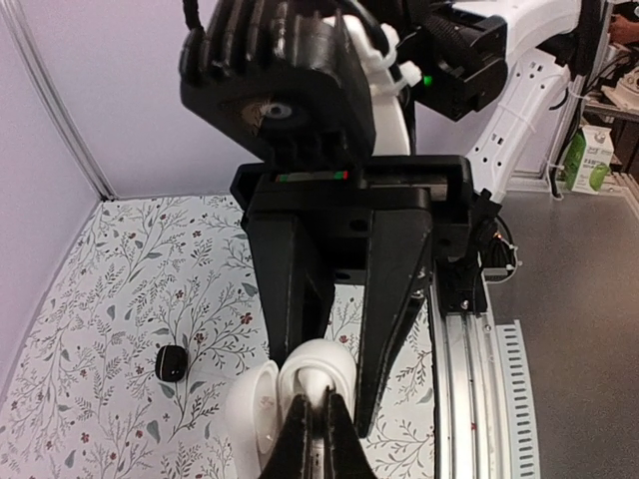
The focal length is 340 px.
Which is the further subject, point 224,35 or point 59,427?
point 59,427

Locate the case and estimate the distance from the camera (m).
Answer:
(321, 357), 0.098 m

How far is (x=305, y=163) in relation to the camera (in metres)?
0.094

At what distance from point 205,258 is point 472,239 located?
1.360 feet

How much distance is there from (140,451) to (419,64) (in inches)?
20.24

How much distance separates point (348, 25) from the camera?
2.77 inches

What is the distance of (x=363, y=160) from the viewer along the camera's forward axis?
95 millimetres

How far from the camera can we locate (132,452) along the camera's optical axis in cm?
34.4

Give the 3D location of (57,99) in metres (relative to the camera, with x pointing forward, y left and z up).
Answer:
(0.547, 0.558, 0.293)

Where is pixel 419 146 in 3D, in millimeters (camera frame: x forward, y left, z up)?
(614, -196, 169)

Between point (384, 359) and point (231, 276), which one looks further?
point (231, 276)

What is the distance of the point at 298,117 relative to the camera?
7.3 centimetres

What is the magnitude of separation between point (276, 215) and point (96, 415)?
1.574ft

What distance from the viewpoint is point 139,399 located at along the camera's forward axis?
0.395 meters

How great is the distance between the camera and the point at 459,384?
1.219 ft

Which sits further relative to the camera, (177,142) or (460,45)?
(177,142)

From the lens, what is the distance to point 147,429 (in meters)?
0.366

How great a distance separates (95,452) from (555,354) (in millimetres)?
655

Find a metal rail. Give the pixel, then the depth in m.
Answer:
[469, 390], 0.366 m
